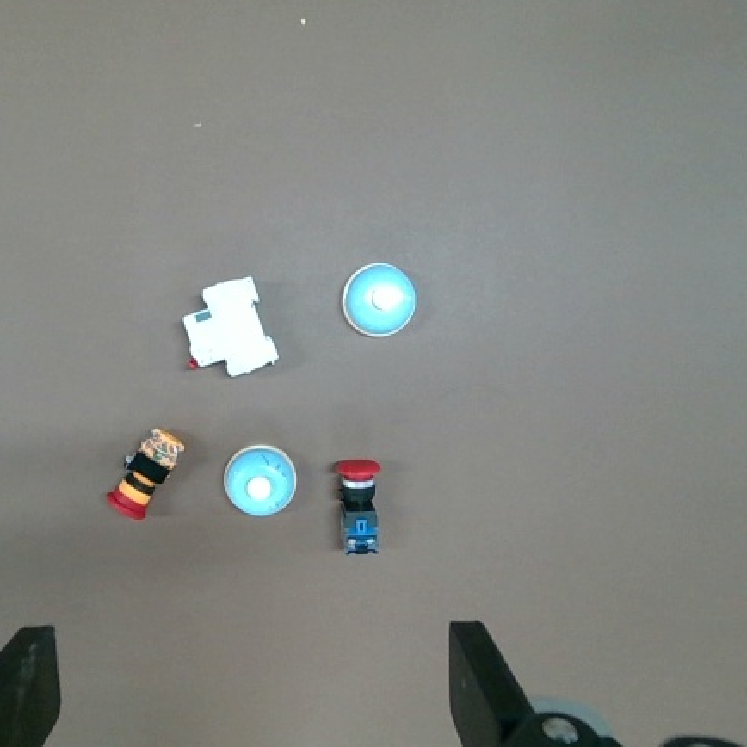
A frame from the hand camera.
[request] How far must I push the gripper forward so the fingertips line up with the white plastic circuit breaker?
[reply] 40.6 centimetres.
[request] How much do I need to move up or down, in my own frame, to center the gripper on the white plastic circuit breaker?
[reply] 6.5 centimetres up.
[request] Sideways distance, fingertips to the white plastic circuit breaker?
[reply] 4.4 centimetres left.
